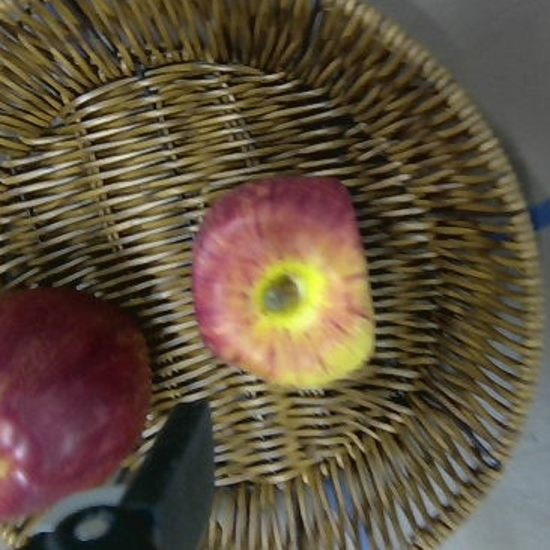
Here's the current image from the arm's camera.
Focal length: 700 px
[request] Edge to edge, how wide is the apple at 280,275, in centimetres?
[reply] Maybe 5.5 cm.
